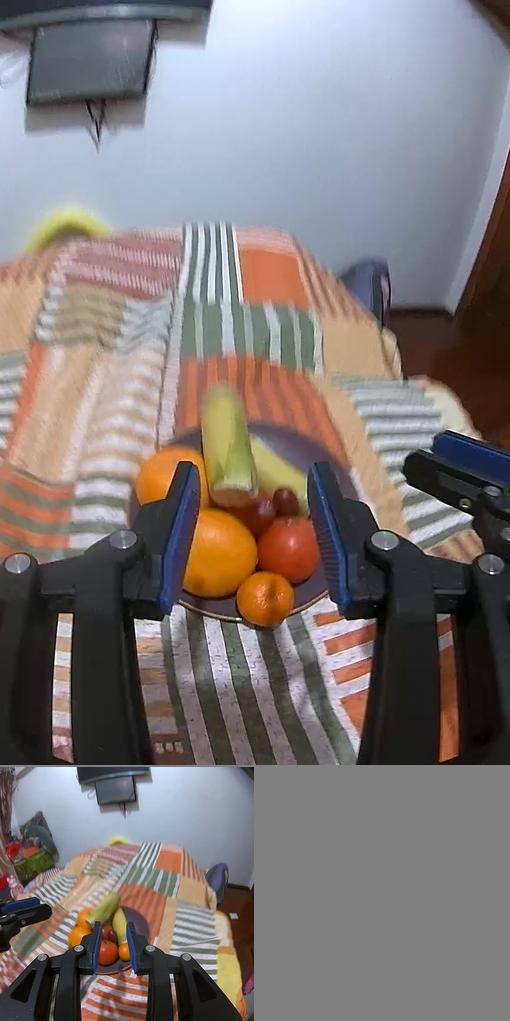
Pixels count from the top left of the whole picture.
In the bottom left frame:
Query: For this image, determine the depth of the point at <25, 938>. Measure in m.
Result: 0.231 m
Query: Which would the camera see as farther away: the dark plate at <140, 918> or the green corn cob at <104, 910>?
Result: The dark plate
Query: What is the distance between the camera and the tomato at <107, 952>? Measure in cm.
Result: 19.8 cm
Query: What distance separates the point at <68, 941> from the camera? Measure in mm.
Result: 221 mm
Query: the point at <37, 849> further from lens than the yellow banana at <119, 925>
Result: Yes
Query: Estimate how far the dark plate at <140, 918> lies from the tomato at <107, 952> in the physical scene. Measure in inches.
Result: 4.8 in
